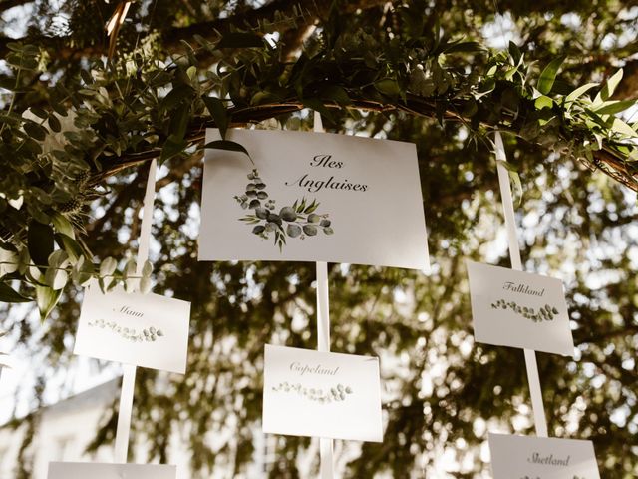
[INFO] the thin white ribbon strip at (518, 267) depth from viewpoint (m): 1.38
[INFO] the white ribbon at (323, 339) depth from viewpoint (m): 1.31
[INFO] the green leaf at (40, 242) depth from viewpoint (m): 1.14
